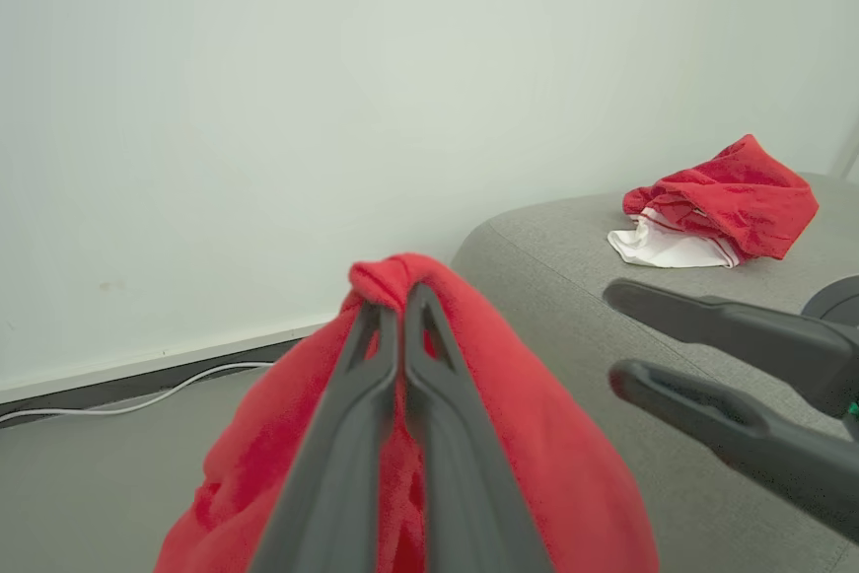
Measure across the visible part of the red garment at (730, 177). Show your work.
Physical size ~ 11.7 cm
Endpoints: (708, 236), (747, 135)
Apparent size = sqrt((747 - 708)**2 + (236 - 135)**2) = 108 px
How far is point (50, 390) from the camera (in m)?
0.589
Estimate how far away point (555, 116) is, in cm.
77.1
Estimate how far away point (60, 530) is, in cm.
49.5
